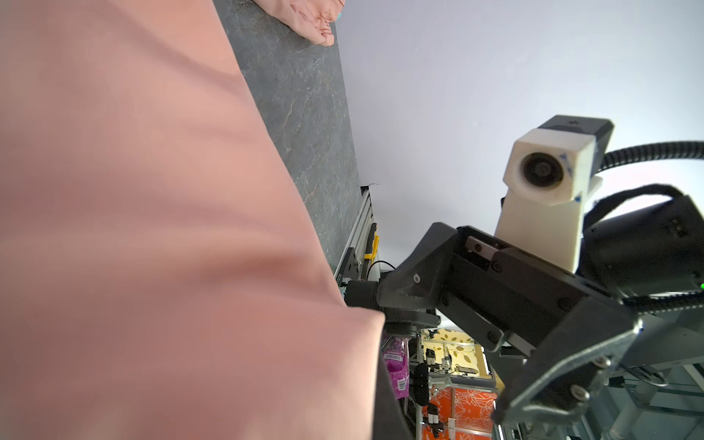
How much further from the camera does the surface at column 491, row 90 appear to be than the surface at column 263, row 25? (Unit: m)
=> 0.265m
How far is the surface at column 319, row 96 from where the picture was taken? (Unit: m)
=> 0.364m
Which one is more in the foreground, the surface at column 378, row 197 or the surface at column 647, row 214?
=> the surface at column 647, row 214
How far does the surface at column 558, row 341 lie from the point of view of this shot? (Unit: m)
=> 0.103m
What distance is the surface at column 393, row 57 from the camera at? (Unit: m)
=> 0.500m
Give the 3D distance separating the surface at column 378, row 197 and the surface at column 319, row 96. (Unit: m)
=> 0.344m
